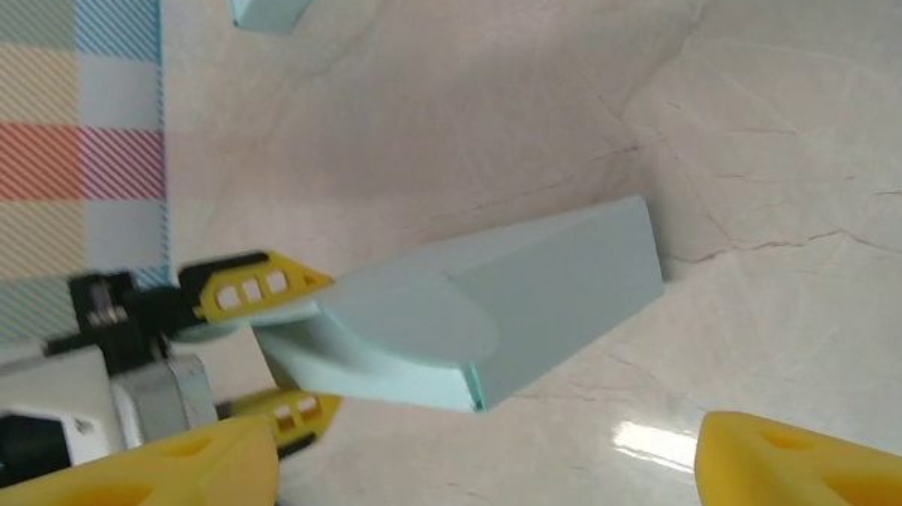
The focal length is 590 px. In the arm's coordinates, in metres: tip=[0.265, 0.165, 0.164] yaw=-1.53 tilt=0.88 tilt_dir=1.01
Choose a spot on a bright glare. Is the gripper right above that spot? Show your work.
Bright glare: pixel (663, 446)
Spot straight below the gripper: (803, 319)
Gap right in the image ≈ -0.053 m
Gap up in the image ≈ -0.059 m
Image right, in the arm's axes = (cos(yaw), sin(yaw)) = (cos(-1.53), sin(-1.53)) = (0.041, -0.999)
Image up, in the arm's axes = (-sin(yaw), cos(yaw)) = (0.999, 0.041)
Move = gap right × image right + gap up × image up = -0.053 × (0.041, -0.999) + (-0.059) × (0.999, 0.041) = (-0.061, 0.051) m
Target = tip + move = (0.265, 0.165) + (-0.061, 0.051) = (0.204, 0.216) m
Length of the move = √((-0.061)² + 0.051²) = 0.080 m
Lined up (within 0.02 m)? 0.080 ≥ 0.02, so no
